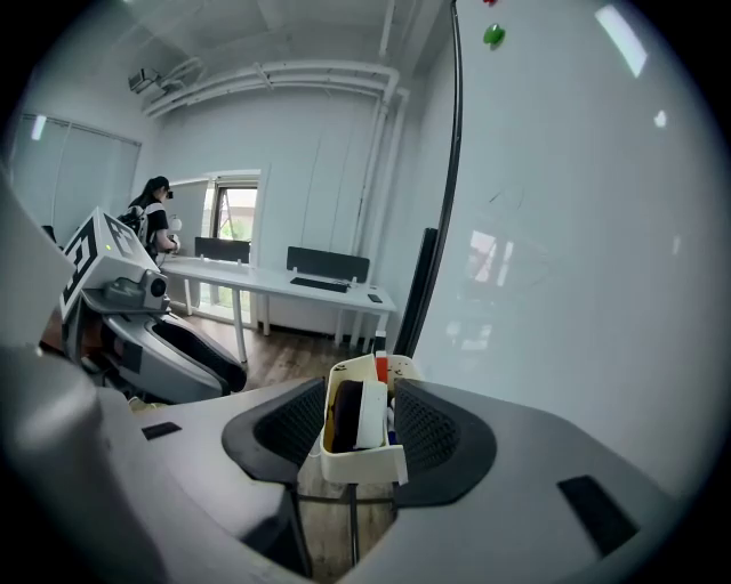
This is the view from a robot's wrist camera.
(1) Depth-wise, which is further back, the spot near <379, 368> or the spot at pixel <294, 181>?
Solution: The spot at pixel <294, 181>.
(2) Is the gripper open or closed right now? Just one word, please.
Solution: Open
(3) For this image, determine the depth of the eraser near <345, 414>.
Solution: Around 12cm.
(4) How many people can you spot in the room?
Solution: There is one person in the room.
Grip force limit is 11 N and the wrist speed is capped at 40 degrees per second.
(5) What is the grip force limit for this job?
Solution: The grip force limit is 11 N.
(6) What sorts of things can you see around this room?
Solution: Person, desk, window, whiteboard, pipes, small container
